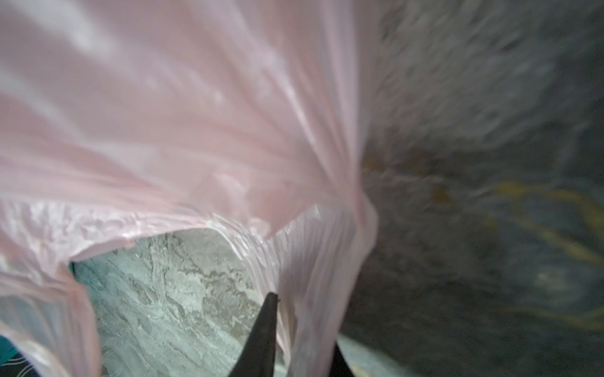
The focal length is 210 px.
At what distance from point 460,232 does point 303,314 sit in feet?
0.206

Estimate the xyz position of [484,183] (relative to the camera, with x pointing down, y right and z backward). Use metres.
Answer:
(0.000, 0.051, -0.056)

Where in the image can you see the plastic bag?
(196, 130)

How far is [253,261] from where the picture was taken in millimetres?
108

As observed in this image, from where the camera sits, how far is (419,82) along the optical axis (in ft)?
0.193

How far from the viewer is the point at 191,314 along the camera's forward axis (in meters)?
0.154

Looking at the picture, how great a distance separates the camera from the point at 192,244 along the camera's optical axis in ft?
0.453

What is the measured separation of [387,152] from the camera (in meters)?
0.067

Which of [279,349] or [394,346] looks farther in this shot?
[279,349]

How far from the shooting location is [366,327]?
0.270 feet

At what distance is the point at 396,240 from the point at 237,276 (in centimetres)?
8.8

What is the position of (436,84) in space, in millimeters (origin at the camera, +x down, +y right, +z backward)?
(-25, 39, -57)

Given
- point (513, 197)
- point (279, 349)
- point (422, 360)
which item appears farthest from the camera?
point (279, 349)

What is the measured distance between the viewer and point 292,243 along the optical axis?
3.65 inches

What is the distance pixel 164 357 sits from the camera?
0.195m

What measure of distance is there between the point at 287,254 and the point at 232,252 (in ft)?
0.127

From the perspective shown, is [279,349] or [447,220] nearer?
[447,220]

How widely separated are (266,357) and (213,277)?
3.27 inches
